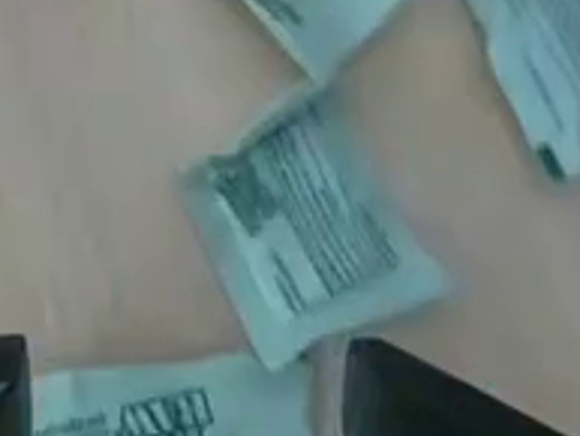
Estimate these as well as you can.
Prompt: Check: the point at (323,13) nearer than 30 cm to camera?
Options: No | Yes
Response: Yes

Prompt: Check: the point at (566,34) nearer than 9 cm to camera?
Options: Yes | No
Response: No

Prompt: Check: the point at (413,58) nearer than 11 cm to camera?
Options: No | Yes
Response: No

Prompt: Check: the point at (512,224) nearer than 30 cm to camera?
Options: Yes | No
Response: Yes

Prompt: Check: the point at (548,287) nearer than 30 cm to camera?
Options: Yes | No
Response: Yes

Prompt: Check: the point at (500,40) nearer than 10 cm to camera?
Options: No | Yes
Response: No

